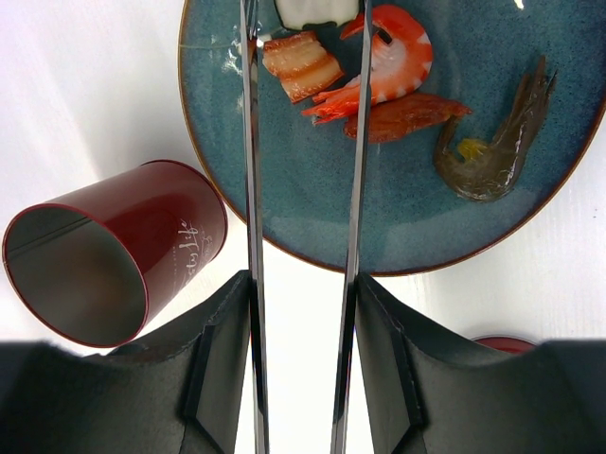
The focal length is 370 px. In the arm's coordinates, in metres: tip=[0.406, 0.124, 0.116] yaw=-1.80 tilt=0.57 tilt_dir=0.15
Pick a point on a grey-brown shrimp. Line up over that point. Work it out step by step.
Grey-brown shrimp: at (483, 175)
Going straight down, the gripper lands at: (336, 214)
Gap right in the image ≈ 0.079 m
Gap up in the image ≈ 0.030 m
Image right, in the arm's axes = (cos(yaw), sin(yaw)) = (cos(-1.80), sin(-1.80)) = (-0.227, -0.974)
Image up, in the arm's axes = (-sin(yaw), cos(yaw)) = (0.974, -0.227)
Move = gap right × image right + gap up × image up = 0.079 × (-0.227, -0.974) + 0.030 × (0.974, -0.227) = (0.011, -0.084) m
Target = tip + move = (0.406, 0.124) + (0.011, -0.084) = (0.417, 0.040) m
Length of the move = √(0.011² + (-0.084)²) = 0.085 m
Already lined up (within 0.02 m)? 0.085 ≥ 0.02, so no
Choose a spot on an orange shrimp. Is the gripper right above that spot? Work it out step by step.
Orange shrimp: at (401, 61)
Going straight down, the gripper lands at: (336, 214)
Gap right in the image ≈ 0.032 m
Gap up in the image ≈ 0.087 m
Image right, in the arm's axes = (cos(yaw), sin(yaw)) = (cos(-1.80), sin(-1.80)) = (-0.227, -0.974)
Image up, in the arm's axes = (-sin(yaw), cos(yaw)) = (0.974, -0.227)
Move = gap right × image right + gap up × image up = 0.032 × (-0.227, -0.974) + 0.087 × (0.974, -0.227) = (0.077, -0.051) m
Target = tip + move = (0.406, 0.124) + (0.077, -0.051) = (0.483, 0.073) m
Length of the move = √(0.077² + (-0.051)²) = 0.092 m
Lined up (within 0.02 m)? 0.092 ≥ 0.02, so no
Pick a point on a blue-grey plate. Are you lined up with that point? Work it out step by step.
Blue-grey plate: at (419, 227)
Going straight down, the gripper lands at: (336, 214)
Gap right in the image ≈ 0.049 m
Gap up in the image ≈ -0.004 m
Image right, in the arm's axes = (cos(yaw), sin(yaw)) = (cos(-1.80), sin(-1.80)) = (-0.227, -0.974)
Image up, in the arm's axes = (-sin(yaw), cos(yaw)) = (0.974, -0.227)
Move = gap right × image right + gap up × image up = 0.049 × (-0.227, -0.974) + (-0.004) × (0.974, -0.227) = (-0.015, -0.047) m
Target = tip + move = (0.406, 0.124) + (-0.015, -0.047) = (0.391, 0.077) m
Length of the move = √((-0.015)² + (-0.047)²) = 0.049 m
Lined up (within 0.02 m)? 0.049 ≥ 0.02, so no
